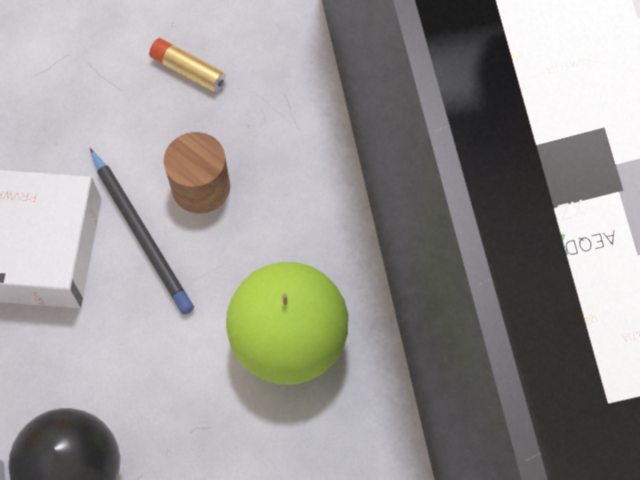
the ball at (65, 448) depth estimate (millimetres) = 545
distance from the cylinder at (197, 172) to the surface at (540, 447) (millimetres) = 246
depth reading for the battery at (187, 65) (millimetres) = 687
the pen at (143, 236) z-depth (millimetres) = 645
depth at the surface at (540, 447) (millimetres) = 597
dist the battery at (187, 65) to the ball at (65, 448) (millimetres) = 259
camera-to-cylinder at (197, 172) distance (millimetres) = 631
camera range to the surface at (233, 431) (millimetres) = 605
